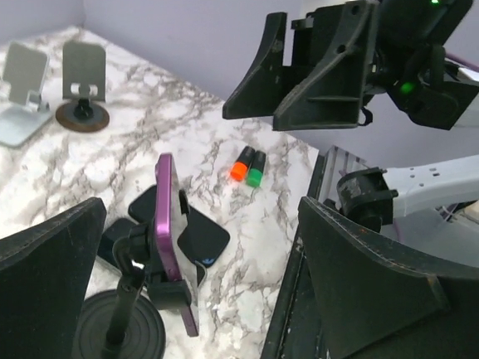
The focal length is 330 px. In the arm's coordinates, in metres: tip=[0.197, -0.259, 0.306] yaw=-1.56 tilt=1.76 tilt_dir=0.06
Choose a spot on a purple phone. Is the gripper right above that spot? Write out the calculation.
Purple phone: at (169, 215)
Going straight down, the gripper lands at: (177, 269)
Gap right in the image ≈ -0.011 m
Gap up in the image ≈ 0.012 m
Image right, in the arm's axes = (cos(yaw), sin(yaw)) = (cos(-1.56), sin(-1.56)) = (0.011, -1.000)
Image up, in the arm's axes = (-sin(yaw), cos(yaw)) = (1.000, 0.011)
Move = gap right × image right + gap up × image up = -0.011 × (0.011, -1.000) + 0.012 × (1.000, 0.011) = (0.012, 0.011) m
Target = tip + move = (0.197, -0.259) + (0.012, 0.011) = (0.209, -0.248) m
Distance to move = √(0.012² + 0.011²) = 0.016 m
Lined up (within 0.02 m)? 0.016 < 0.02, so yes
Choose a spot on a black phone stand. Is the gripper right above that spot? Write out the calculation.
Black phone stand: at (119, 326)
Going straight down, the gripper lands at: (177, 269)
Gap right in the image ≈ -0.024 m
Gap up in the image ≈ 0.039 m, ignoring height (the point only appears below the landing spot because of the viewpoint)
Image right, in the arm's axes = (cos(yaw), sin(yaw)) = (cos(-1.56), sin(-1.56)) = (0.011, -1.000)
Image up, in the arm's axes = (-sin(yaw), cos(yaw)) = (1.000, 0.011)
Move = gap right × image right + gap up × image up = -0.024 × (0.011, -1.000) + 0.039 × (1.000, 0.011) = (0.039, 0.024) m
Target = tip + move = (0.197, -0.259) + (0.039, 0.024) = (0.236, -0.235) m
Distance to move = √(0.039² + 0.024²) = 0.046 m
Lined up (within 0.02 m)? 0.046 ≥ 0.02, so no
